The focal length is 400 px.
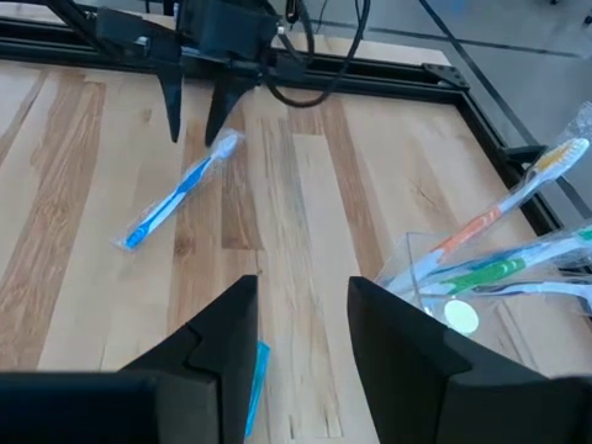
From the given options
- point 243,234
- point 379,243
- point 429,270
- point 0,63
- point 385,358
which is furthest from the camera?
point 0,63

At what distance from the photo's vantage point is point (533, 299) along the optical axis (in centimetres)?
41.5

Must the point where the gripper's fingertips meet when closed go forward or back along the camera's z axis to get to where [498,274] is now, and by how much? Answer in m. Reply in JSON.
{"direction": "forward", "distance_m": 0.174}

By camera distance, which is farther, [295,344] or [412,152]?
[412,152]

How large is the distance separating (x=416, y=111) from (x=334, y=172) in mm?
209

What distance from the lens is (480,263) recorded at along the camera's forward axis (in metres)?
0.30

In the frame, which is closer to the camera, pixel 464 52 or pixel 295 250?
pixel 295 250

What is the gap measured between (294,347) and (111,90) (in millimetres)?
388

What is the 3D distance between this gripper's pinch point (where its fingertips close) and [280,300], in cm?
24.6

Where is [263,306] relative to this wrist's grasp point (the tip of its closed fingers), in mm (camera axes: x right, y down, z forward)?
(-30, 53, 232)

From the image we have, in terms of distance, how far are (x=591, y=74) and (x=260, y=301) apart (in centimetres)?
373.6

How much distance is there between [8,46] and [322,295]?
0.50m

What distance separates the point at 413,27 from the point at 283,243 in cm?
315.5

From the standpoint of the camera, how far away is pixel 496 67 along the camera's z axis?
2902mm

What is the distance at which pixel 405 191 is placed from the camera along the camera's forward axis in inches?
18.92

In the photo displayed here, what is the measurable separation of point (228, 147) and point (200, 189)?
0.07m

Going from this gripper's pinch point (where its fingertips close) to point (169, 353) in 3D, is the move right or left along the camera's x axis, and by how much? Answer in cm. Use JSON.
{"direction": "left", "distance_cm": 2.2}

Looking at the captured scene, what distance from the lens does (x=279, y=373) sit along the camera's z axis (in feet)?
1.01

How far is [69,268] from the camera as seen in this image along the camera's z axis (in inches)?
12.73

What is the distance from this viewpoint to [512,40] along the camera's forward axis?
10.761ft

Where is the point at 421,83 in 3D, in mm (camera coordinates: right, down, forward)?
(189, -211, 626)

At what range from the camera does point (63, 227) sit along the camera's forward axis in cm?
34.7

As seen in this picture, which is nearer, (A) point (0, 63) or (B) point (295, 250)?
(B) point (295, 250)

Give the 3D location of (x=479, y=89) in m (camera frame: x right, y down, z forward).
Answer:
(1.144, -0.832, 2.603)

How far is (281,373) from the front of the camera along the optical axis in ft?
1.01

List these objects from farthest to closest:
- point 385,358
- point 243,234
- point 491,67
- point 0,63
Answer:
point 491,67 → point 0,63 → point 243,234 → point 385,358

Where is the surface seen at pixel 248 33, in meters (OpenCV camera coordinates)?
(-0.035, -0.139, 0.294)
